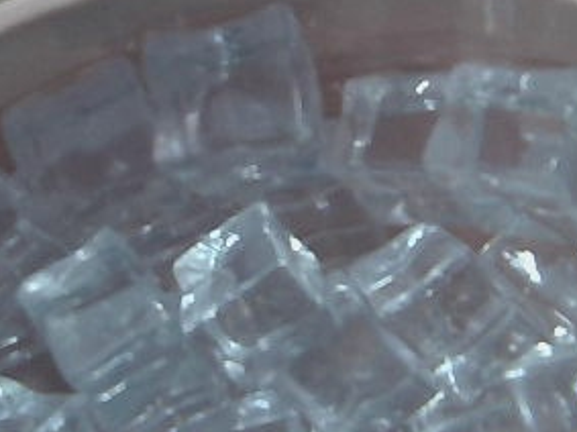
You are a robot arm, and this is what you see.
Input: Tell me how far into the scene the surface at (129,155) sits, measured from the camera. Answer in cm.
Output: Approx. 14.9 centimeters
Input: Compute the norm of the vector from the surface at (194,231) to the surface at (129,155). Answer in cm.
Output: Approx. 2.2 centimeters
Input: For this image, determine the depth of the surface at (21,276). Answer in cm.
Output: Approx. 15.5 centimeters
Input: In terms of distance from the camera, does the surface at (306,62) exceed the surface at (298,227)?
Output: No
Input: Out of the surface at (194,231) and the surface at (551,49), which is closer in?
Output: The surface at (551,49)
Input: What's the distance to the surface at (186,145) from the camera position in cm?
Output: Approx. 14.9 centimeters
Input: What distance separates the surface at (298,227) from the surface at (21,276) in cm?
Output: Approx. 5.0 centimeters
